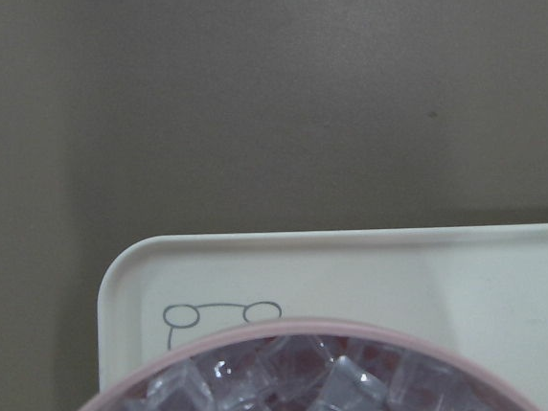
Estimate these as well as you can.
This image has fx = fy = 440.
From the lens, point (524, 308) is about 0.225 m away.
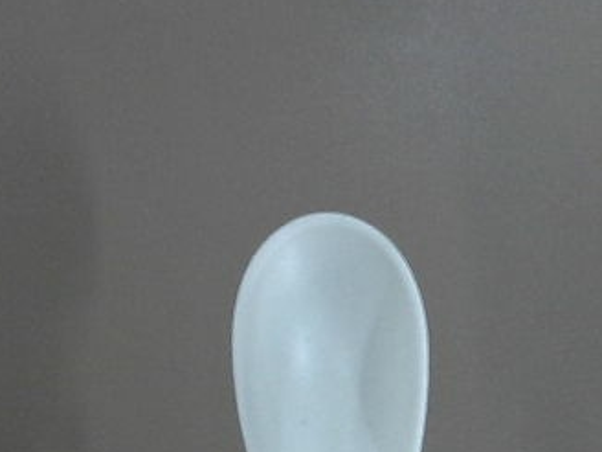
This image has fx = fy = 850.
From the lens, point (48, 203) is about 0.257 m away.
